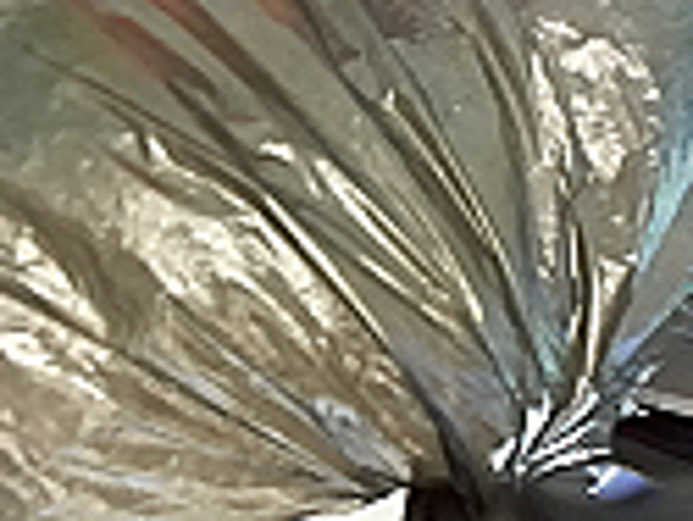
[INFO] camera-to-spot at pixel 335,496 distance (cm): 14.0
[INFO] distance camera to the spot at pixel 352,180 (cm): 12.4
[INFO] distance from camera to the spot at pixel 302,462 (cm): 13.6
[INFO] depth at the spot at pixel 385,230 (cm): 12.4
